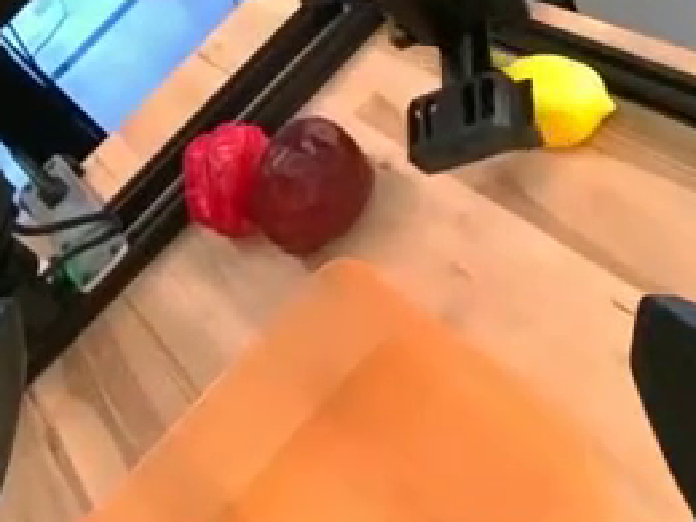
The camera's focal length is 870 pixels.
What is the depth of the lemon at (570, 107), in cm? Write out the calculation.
Physical size ≈ 5.4 cm
Edges: (543, 54), (586, 137)
Size in the image = sqrt((586 - 543)^2 + (137 - 54)^2) = 93 px
Depth = focal length * physical size / size in the image = 870 * 5.4 / 93 = 50.5 cm
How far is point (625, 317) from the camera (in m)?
0.436
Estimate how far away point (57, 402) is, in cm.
63.8
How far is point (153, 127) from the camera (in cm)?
78.9
